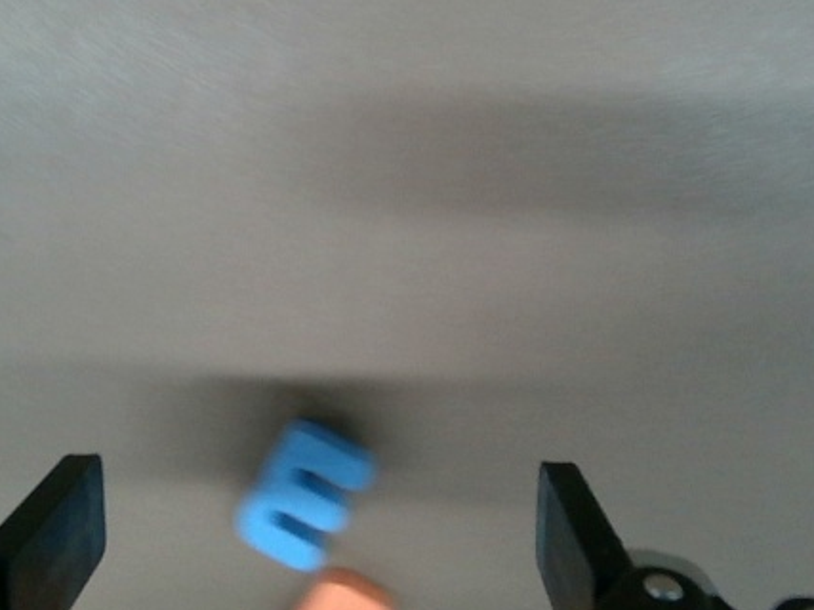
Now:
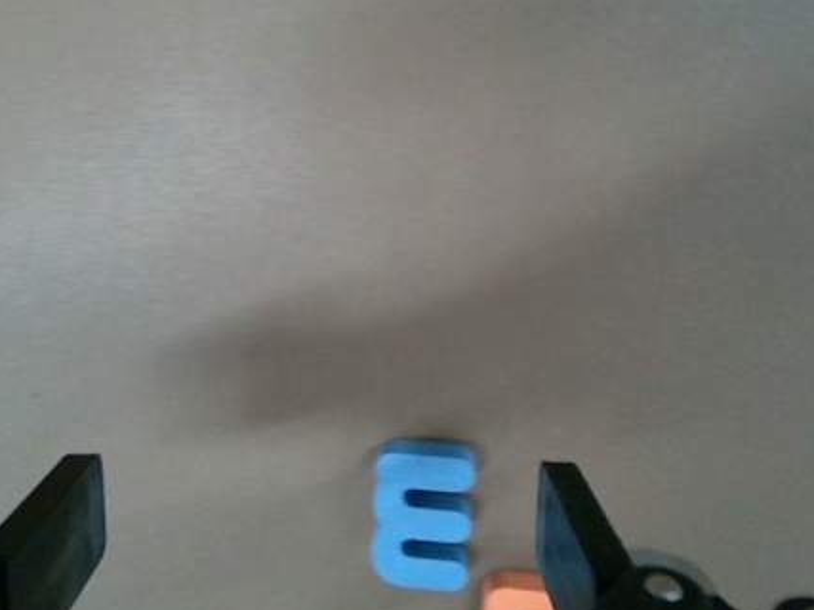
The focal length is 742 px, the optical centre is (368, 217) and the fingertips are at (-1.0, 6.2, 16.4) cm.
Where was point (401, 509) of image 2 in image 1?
[286, 482]
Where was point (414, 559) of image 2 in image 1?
[277, 529]
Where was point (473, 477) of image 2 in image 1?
[363, 481]
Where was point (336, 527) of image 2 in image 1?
[220, 473]
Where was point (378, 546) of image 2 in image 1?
[251, 505]
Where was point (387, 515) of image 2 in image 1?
[272, 482]
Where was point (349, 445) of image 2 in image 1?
[266, 410]
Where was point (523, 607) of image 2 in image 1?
[348, 606]
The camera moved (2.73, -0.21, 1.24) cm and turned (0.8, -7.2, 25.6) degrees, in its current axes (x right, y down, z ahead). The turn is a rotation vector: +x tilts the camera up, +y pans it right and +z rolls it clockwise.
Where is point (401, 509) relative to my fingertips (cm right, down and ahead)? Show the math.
In image 1: (286, 482)
Lens distortion: small
Without the rotation = (286, 482) rotated by (-0.8, 7.2, -25.6) degrees = (502, 483)
Shift in x = 502 - 401 = 101 px
Pixels from centre = 502 - 368 = 134 px
Depth = (focal length * move right - pixels from centre * move ahead) / shift = (742 * 2.73 - 134 * 1.24) / 101 = (2025.66 - 166.16) / 101 = 1859.5 / 101 = 18.4 cm
Right of the camera = (x - centre x) * depth / focal length = (401 - 368) * 18.4 / 742 = 0.8 cm
Down from the camera = (y - centre y) * depth / focal length = (509 - 217) * 18.4 / 742 = 7.2 cm
Offset = (right, down, depth) - fingertips = (0.8, 7.2, 18.4) - (-1.0, 6.2, 16.4) = (1.8, 1.0, 2.0) cm
Between the fingers? no
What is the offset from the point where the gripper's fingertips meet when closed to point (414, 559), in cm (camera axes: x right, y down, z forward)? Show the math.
In image 1: (277, 529)
Lens distortion: small
Without the rotation = (277, 529) rotated by (-0.8, 7.2, -25.6) degrees = (515, 531)
Shift in x = 515 - 414 = 101 px
Pixels from centre = 515 - 368 = 147 px
Depth = (focal length * move right - pixels from centre * move ahead) / shift = (742 * 2.73 - 147 * 1.24) / 101 = (2025.66 - 182.28) / 101 = 1843.38 / 101 = 18.3 cm
Right of the camera = (x - centre x) * depth / focal length = (414 - 368) * 18.3 / 742 = 1.1 cm
Down from the camera = (y - centre y) * depth / focal length = (559 - 217) * 18.3 / 742 = 8.4 cm
Offset = (right, down, depth) - fingertips = (1.1, 8.4, 18.3) - (-1.0, 6.2, 16.4) = (2.1, 2.2, 1.9) cm
Between the fingers? no
